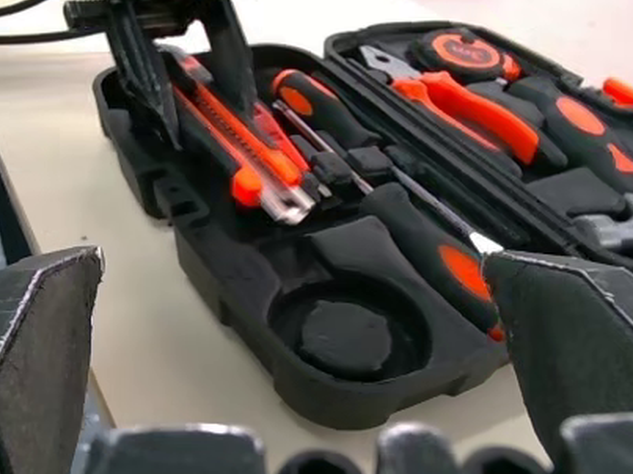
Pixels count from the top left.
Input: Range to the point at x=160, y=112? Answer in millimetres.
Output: 277
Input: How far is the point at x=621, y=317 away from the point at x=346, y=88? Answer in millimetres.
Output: 308
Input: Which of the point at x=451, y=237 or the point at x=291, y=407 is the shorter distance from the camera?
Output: point at x=291, y=407
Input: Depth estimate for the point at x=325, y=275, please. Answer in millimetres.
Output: 247
